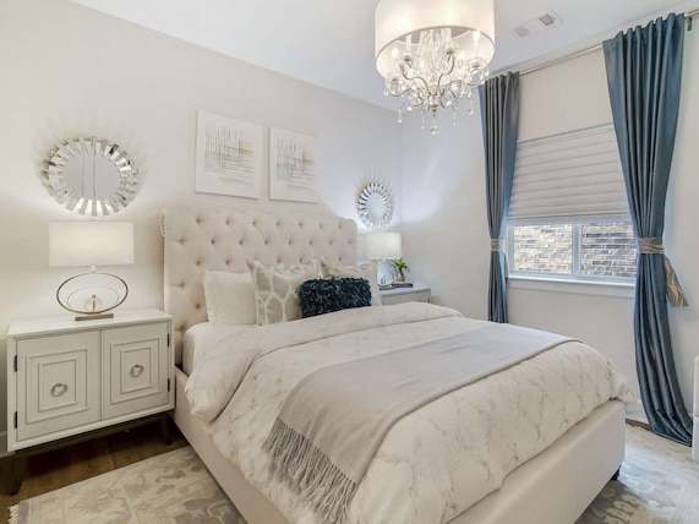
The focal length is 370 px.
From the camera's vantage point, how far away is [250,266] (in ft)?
7.89

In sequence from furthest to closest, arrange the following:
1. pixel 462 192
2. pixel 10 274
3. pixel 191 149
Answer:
pixel 462 192
pixel 191 149
pixel 10 274

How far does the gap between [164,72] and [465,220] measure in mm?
2840

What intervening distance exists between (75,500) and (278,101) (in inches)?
120

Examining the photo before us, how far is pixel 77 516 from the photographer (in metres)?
1.70

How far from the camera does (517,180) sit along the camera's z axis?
3.33 meters

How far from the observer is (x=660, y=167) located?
96.9 inches

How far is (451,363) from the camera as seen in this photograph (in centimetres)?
157

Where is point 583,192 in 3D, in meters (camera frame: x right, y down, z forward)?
(1.85, -0.55, 2.95)

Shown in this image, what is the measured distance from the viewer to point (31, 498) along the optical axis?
1818 millimetres

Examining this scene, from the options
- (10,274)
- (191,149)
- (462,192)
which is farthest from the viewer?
(462,192)

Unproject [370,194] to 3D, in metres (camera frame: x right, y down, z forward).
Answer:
(0.22, -0.72, 3.99)

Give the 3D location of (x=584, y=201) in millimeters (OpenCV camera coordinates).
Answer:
(1853, -477, 2937)

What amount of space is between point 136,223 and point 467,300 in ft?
9.59

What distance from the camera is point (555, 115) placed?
121 inches

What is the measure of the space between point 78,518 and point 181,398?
690mm

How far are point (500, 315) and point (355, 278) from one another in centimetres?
155

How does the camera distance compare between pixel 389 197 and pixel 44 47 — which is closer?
pixel 44 47

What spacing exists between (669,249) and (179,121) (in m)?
3.57

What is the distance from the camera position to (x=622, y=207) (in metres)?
2.74

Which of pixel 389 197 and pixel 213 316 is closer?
pixel 213 316

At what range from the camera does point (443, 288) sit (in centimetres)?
391

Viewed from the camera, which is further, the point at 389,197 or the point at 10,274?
the point at 389,197
